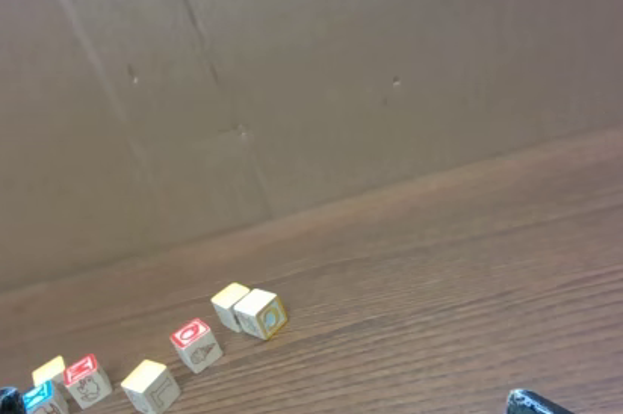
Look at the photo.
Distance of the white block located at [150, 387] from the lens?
Estimated at 38.8 cm.
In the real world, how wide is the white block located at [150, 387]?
Looks like 4.1 cm.
